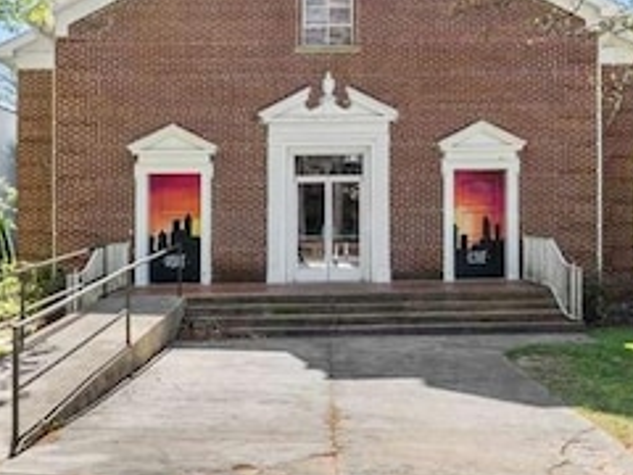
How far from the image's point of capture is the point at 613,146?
1767 cm

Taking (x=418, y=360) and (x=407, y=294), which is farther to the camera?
(x=407, y=294)

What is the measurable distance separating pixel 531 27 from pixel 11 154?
2332 cm

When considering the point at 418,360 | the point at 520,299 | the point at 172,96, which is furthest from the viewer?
the point at 172,96

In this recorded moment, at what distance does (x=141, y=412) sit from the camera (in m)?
8.51

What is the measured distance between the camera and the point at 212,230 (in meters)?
17.7

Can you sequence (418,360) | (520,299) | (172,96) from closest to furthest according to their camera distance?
(418,360) < (520,299) < (172,96)

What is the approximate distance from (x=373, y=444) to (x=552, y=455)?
1.49 metres

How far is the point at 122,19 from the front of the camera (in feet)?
58.7

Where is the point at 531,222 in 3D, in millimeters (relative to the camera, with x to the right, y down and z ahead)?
(4446, -302, 17445)

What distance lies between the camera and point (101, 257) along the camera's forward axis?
17.3 meters

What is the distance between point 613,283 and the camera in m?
17.3

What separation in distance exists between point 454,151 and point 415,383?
8329mm

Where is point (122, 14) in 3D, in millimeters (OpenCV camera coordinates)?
(-3947, -4587, 17895)

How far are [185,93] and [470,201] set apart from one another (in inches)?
246

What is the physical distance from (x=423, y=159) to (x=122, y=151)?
6.13 metres

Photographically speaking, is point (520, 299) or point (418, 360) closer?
point (418, 360)

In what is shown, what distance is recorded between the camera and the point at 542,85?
1749 cm

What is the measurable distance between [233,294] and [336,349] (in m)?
3.41

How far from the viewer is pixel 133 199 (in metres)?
17.8

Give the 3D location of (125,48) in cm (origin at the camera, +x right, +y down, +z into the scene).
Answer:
(-388, -387, 1786)

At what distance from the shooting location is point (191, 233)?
1782cm
